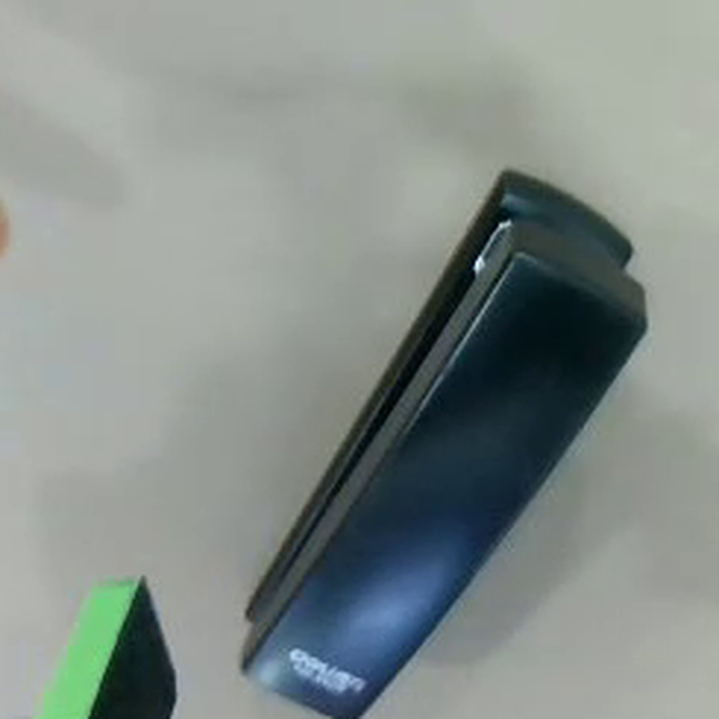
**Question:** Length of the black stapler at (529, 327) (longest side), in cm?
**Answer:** 11.8cm

